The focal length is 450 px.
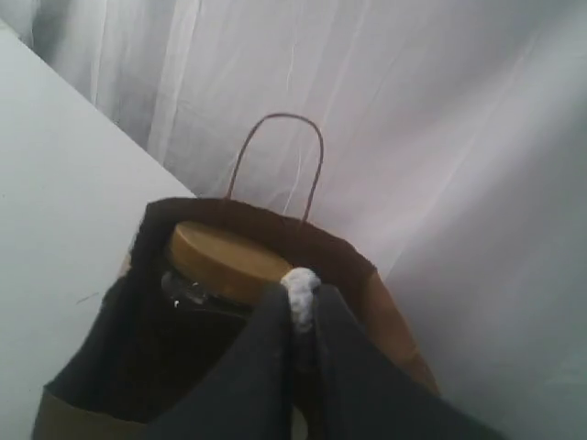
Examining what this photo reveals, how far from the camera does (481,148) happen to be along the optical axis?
55.9 cm

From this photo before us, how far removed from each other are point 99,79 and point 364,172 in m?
0.733

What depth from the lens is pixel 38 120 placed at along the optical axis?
0.818 m

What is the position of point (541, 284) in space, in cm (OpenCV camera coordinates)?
(30.2, 10.2, 55.4)

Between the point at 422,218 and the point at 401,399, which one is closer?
the point at 401,399

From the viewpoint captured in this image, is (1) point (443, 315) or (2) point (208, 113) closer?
(1) point (443, 315)

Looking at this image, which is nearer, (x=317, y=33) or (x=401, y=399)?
(x=401, y=399)

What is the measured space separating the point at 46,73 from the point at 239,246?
851mm

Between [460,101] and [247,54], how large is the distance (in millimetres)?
384

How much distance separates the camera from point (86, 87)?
1124 mm

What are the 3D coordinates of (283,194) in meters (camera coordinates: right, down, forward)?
(-0.015, -0.010, 0.815)

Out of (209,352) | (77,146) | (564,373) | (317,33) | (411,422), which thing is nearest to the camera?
(411,422)

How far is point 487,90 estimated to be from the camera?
54.2 cm

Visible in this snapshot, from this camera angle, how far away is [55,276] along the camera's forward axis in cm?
56.4

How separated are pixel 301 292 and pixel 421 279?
0.577 metres

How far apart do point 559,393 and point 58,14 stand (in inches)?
50.09

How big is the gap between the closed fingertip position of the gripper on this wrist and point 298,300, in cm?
1.7

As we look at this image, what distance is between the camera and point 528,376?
600 millimetres

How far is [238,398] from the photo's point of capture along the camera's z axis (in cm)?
7.0

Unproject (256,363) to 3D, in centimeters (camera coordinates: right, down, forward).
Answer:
(-0.6, 2.9, 8.1)

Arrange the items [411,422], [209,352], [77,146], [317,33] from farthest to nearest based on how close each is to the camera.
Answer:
[77,146], [317,33], [209,352], [411,422]

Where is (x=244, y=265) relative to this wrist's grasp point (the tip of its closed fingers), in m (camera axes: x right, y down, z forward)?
(-0.033, 0.009, 0.178)

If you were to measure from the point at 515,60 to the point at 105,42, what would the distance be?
0.871 meters

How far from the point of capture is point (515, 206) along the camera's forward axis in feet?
1.796

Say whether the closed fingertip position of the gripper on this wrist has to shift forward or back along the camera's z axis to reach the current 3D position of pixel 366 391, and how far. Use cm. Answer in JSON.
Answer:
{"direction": "back", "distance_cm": 4.9}

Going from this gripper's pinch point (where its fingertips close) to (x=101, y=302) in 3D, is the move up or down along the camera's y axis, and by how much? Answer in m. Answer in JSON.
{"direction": "down", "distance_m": 0.092}

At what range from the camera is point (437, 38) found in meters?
0.566
